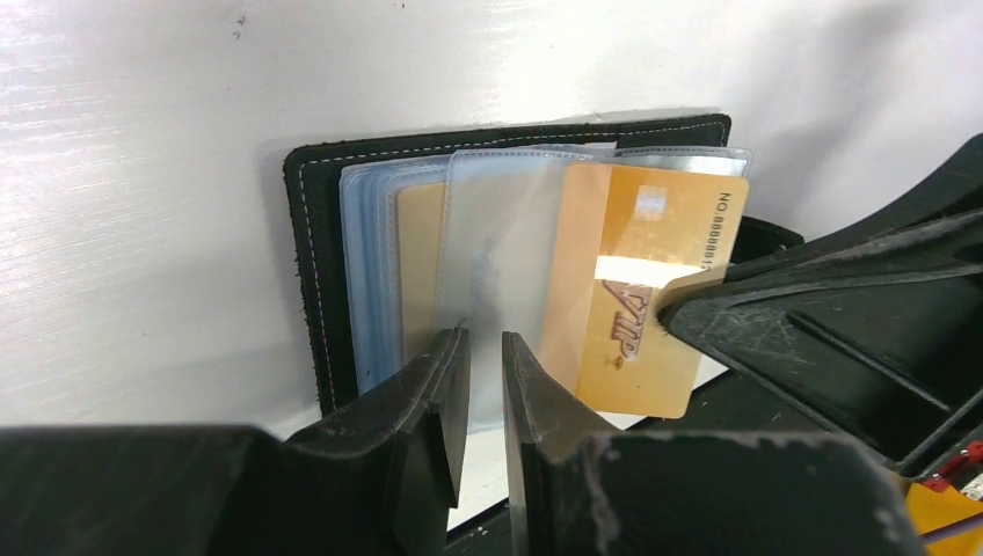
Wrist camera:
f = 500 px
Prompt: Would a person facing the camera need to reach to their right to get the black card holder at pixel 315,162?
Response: Yes.

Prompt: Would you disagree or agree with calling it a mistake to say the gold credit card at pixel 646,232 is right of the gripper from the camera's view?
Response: Disagree.

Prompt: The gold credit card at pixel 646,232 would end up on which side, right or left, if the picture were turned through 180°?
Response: Left.

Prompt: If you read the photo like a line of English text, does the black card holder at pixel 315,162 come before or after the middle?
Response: Before.

